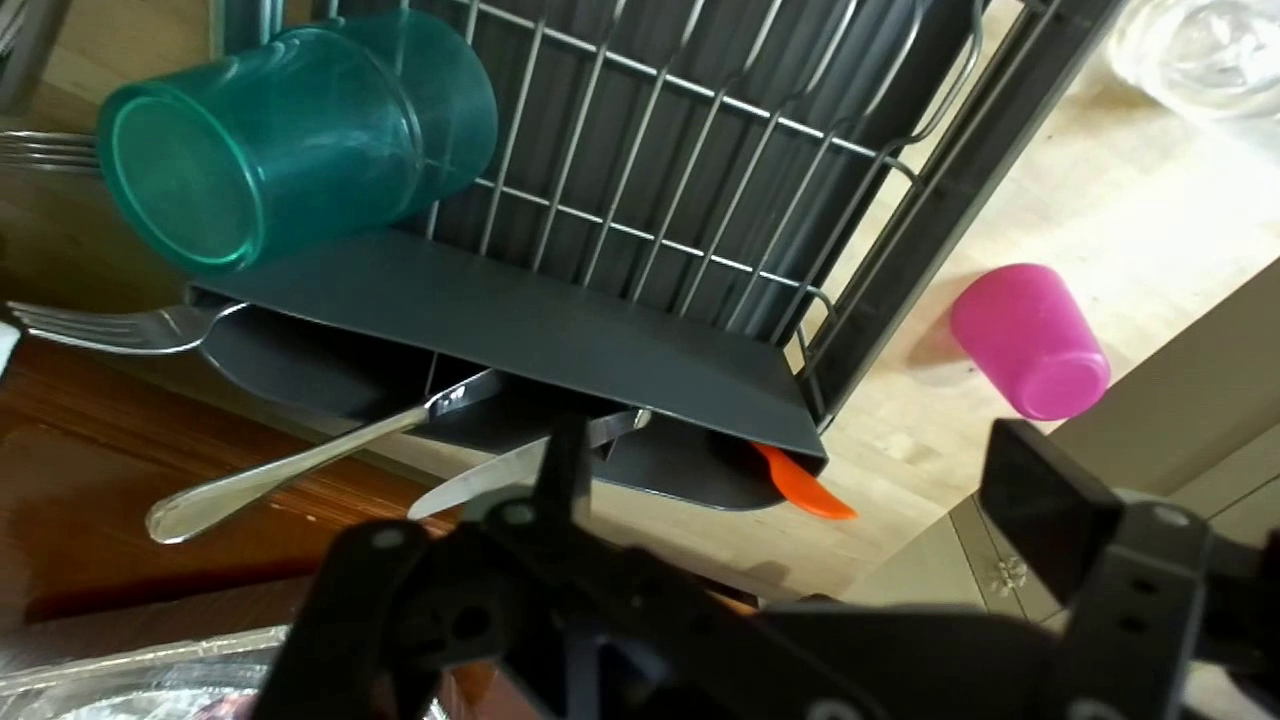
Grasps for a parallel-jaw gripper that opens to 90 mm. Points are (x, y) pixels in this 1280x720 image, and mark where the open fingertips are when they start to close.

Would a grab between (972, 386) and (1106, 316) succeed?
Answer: Yes

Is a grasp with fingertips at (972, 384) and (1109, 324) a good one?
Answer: Yes

